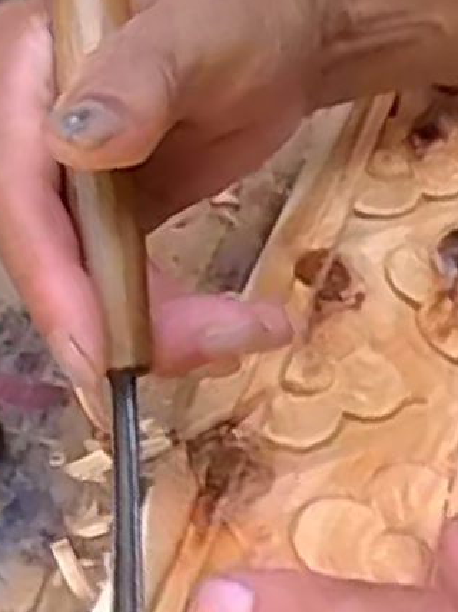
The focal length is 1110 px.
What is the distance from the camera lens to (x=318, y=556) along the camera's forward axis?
0.293 m

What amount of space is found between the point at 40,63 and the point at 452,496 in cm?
16.1

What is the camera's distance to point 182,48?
24.3 centimetres

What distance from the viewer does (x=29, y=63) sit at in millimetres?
260

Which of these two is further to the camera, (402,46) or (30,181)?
(402,46)

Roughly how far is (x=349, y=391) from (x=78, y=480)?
8.6 centimetres

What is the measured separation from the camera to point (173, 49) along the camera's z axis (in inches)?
9.51

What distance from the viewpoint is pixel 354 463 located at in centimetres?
31.3

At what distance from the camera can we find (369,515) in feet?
0.995

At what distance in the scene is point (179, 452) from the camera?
312mm

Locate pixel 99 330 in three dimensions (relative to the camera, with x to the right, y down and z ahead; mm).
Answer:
(-28, 5, 236)

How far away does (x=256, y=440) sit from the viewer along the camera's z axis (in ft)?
1.043

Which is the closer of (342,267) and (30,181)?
(30,181)

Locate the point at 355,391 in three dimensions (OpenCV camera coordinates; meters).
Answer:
(0.038, 0.026, 0.335)

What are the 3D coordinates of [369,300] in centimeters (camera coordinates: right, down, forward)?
(4.5, -0.2, 36.2)

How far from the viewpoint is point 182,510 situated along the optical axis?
299 millimetres

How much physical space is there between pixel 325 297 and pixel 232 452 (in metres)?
0.073

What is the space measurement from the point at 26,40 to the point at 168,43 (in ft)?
0.135

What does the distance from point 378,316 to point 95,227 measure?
13.7 centimetres

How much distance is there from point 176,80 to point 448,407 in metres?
0.144
